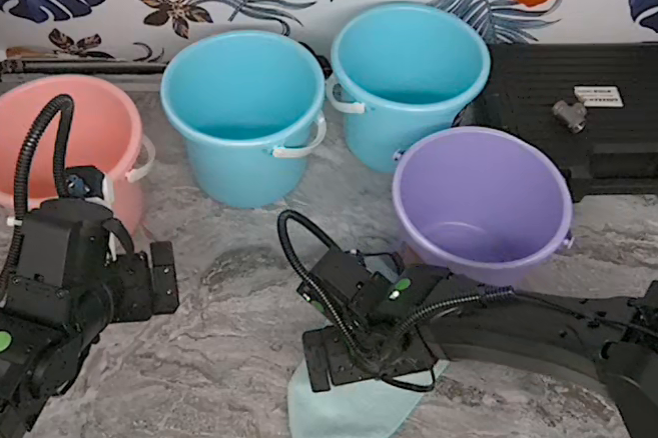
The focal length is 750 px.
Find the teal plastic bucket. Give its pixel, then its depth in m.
(236, 97), 1.028 m
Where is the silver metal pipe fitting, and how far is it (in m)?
(574, 115), 1.075 m
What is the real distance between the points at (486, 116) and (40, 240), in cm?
75.1
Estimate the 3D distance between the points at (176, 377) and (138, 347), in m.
0.063
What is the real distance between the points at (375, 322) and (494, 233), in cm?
44.1
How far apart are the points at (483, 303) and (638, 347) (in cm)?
11.9
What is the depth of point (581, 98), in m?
1.115
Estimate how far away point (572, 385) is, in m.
0.545
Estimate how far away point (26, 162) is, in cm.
54.3
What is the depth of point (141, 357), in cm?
94.1
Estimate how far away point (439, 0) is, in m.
1.140
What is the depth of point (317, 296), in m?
0.740
